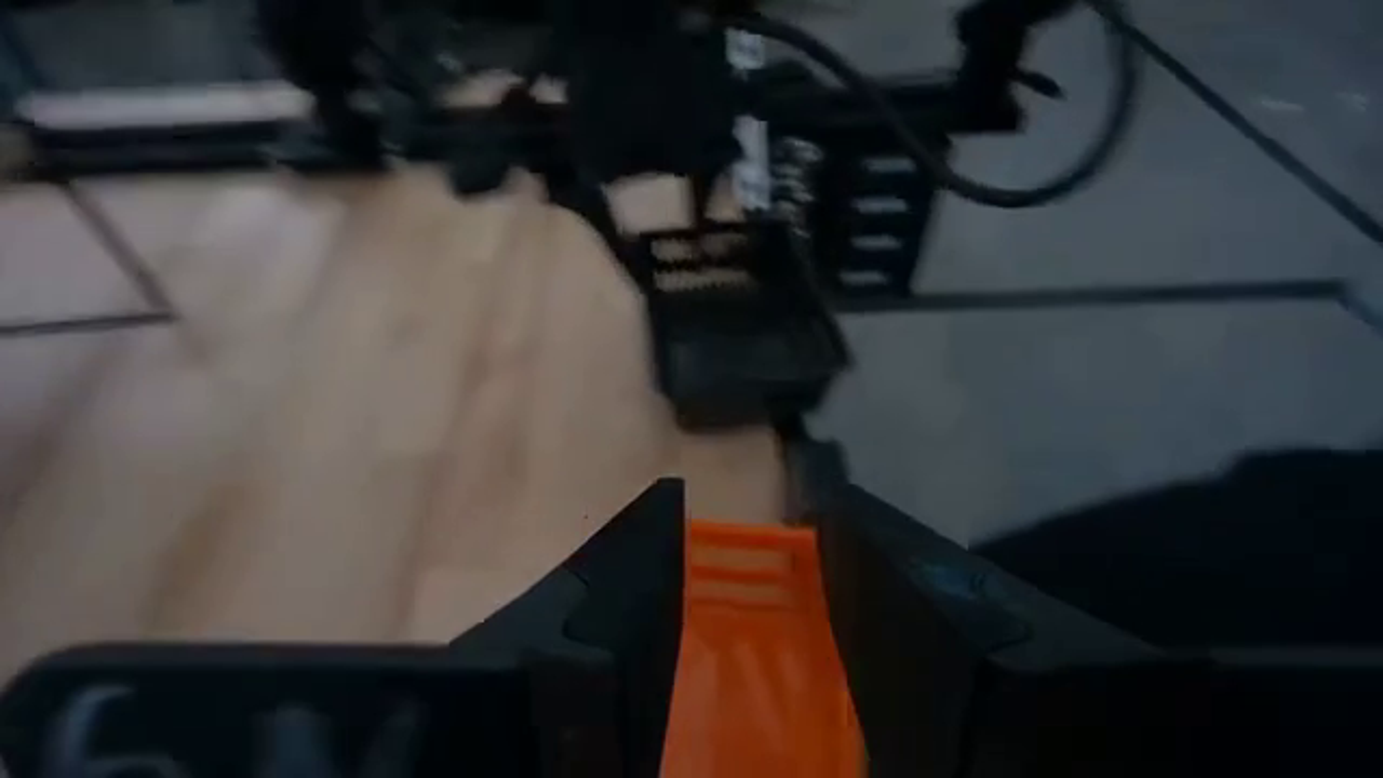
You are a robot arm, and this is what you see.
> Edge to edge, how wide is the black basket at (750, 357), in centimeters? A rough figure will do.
Best guess: 12 cm.
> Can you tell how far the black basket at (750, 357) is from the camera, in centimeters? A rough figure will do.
The camera is 49 cm from the black basket at (750, 357).
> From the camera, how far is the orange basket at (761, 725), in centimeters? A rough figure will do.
32 cm.
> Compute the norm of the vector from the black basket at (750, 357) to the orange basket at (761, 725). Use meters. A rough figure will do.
Best guess: 0.25 m.
